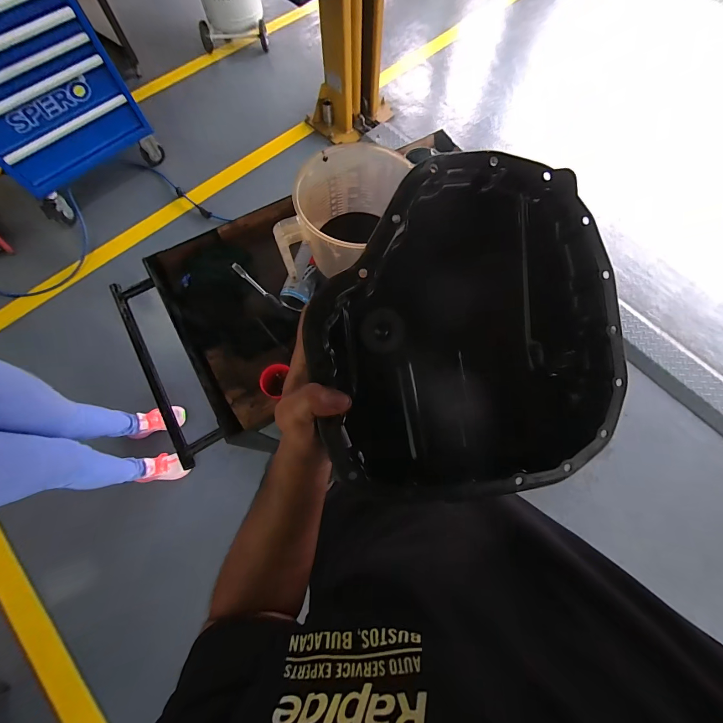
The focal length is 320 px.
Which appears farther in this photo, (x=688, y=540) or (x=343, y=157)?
(x=688, y=540)

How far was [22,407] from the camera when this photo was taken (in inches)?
29.79

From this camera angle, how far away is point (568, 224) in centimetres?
29.7

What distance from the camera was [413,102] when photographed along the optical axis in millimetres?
2189

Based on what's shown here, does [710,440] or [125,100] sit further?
[125,100]

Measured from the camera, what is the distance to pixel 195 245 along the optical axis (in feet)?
2.397

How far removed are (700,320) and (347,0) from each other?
90.24 inches

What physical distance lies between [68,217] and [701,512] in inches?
129.41

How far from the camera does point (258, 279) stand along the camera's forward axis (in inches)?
28.90

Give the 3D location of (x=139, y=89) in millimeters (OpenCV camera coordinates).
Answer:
(-1354, -1657, 1944)

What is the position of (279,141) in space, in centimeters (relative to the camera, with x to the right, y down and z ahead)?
(-51.7, -138.9, 201.5)

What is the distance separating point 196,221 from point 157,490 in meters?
1.431

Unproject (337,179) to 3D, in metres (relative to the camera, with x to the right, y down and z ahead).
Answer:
(-0.043, -0.320, 0.563)

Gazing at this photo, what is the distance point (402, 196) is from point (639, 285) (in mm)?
2061

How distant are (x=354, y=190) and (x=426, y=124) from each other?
2042 mm

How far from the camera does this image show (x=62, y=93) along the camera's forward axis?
4.430 feet

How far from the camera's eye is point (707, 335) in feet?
5.282

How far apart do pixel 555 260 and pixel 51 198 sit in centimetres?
223.7

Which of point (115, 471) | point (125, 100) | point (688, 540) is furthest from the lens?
point (125, 100)

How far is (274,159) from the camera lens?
2.025m

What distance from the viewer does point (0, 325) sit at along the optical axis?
138.1 cm

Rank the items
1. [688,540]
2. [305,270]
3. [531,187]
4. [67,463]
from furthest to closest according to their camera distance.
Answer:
[688,540]
[67,463]
[305,270]
[531,187]

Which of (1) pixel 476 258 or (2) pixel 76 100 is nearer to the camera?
(1) pixel 476 258
